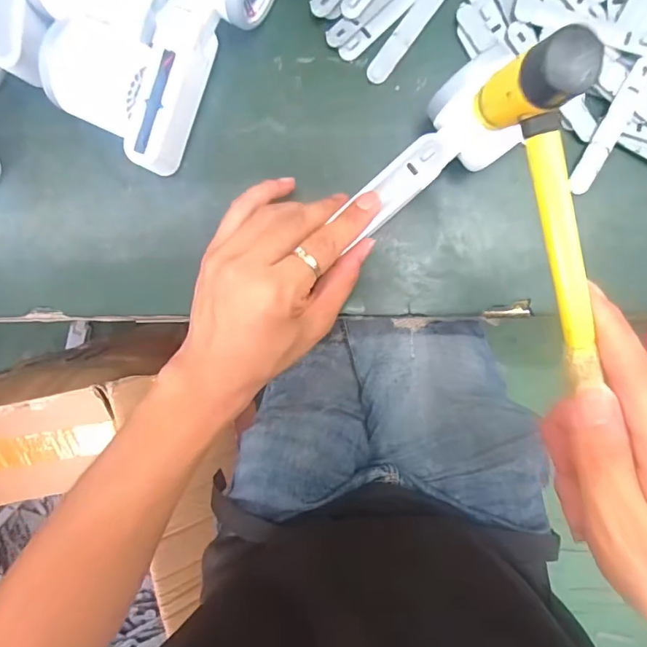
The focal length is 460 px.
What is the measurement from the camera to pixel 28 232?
33.9 cm

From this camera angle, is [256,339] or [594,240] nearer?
[256,339]

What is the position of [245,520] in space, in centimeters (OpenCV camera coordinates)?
(-7.5, 19.3, 45.4)

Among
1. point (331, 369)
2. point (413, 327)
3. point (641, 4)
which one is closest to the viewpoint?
point (641, 4)

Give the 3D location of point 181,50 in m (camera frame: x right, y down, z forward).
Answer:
(-0.088, -0.170, 0.291)

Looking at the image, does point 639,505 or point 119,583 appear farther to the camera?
point 119,583

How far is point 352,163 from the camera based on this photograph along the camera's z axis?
334 millimetres

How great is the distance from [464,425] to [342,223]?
247 millimetres

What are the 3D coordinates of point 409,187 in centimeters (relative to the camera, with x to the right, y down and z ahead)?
(5.4, -8.5, 28.9)

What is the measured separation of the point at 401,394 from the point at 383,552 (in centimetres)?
14.1

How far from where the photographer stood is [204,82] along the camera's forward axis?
317mm

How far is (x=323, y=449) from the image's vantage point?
1.463 ft

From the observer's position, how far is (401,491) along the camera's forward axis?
1.488 ft

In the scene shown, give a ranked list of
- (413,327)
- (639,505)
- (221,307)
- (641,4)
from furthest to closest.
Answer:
(413,327), (641,4), (221,307), (639,505)

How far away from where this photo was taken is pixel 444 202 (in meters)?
0.327

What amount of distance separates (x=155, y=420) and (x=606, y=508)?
248mm

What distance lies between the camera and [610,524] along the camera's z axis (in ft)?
0.645

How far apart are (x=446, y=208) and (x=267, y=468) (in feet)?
0.960

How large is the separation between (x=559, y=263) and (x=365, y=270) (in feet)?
0.472

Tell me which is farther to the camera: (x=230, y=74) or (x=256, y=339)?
(x=230, y=74)

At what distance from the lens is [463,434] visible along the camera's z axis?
0.428m

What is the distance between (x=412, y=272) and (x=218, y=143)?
0.552 ft

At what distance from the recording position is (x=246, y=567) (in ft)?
1.256
